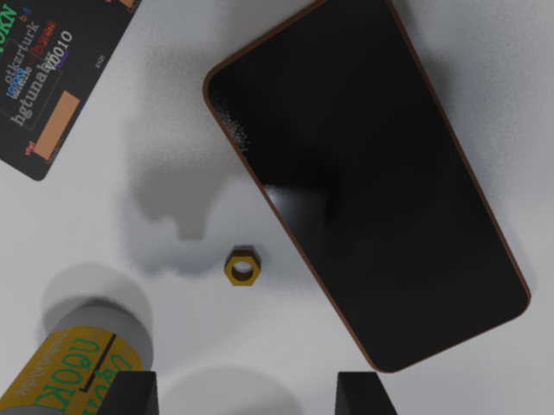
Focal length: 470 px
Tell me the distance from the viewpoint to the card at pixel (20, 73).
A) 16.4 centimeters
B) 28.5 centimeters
A)
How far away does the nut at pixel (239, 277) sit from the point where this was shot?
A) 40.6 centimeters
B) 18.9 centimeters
B)
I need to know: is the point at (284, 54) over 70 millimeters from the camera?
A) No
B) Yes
B)
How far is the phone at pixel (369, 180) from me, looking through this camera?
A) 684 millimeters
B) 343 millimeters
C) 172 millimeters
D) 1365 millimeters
C)
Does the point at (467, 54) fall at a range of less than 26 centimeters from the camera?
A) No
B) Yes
B)
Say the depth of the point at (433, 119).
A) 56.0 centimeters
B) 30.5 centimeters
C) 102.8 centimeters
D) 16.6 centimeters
D)
